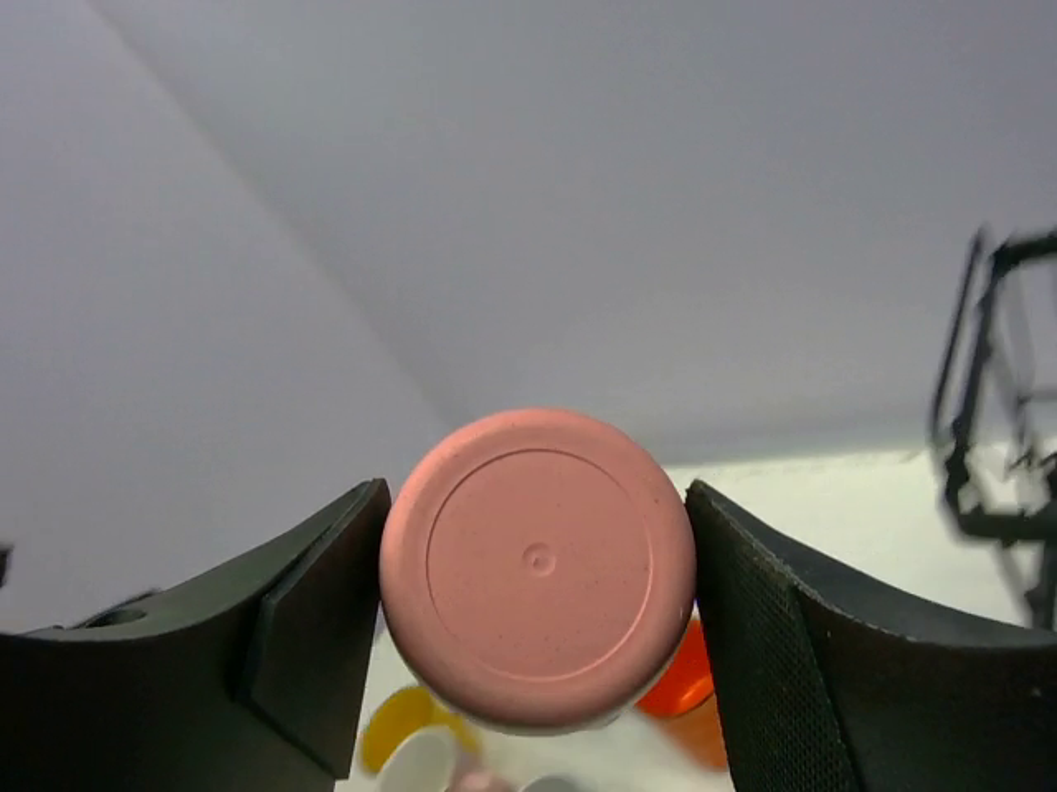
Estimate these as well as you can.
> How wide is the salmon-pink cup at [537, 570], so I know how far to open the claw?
5.5 cm
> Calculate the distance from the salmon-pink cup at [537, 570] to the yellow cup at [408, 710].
61.0 cm
